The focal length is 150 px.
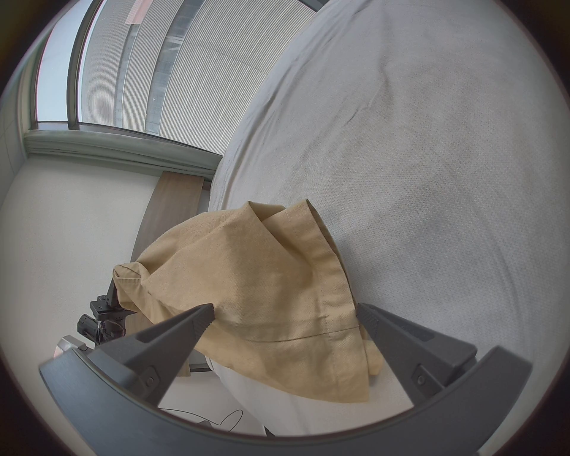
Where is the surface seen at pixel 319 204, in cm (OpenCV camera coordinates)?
(4.2, -2.8, 18.2)

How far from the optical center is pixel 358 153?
0.470 ft

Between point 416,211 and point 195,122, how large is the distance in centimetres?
141.7

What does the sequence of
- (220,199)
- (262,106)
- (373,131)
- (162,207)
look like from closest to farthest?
1. (373,131)
2. (262,106)
3. (220,199)
4. (162,207)

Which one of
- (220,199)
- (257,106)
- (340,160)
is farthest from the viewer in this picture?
(220,199)

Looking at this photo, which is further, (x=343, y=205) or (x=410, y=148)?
(x=343, y=205)

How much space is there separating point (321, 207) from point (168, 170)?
147.3 centimetres

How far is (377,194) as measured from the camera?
123 millimetres

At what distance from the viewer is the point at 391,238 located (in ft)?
0.355

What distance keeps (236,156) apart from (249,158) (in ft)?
0.878

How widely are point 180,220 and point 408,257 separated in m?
1.256

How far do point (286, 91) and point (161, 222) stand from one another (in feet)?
3.643

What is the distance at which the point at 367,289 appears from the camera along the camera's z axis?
117 millimetres

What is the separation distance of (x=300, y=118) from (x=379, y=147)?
0.613ft

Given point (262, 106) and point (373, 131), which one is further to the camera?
point (262, 106)

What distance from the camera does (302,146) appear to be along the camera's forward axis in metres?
0.230

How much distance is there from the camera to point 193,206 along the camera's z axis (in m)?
1.114

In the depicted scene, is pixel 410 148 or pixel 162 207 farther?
pixel 162 207

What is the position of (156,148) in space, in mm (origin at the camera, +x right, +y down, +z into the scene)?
(-997, -618, 900)

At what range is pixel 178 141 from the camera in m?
1.025

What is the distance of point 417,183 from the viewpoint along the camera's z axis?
0.093 meters

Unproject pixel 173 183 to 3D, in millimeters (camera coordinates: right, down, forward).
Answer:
(-950, -385, 1108)

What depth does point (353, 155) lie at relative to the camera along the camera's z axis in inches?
5.82
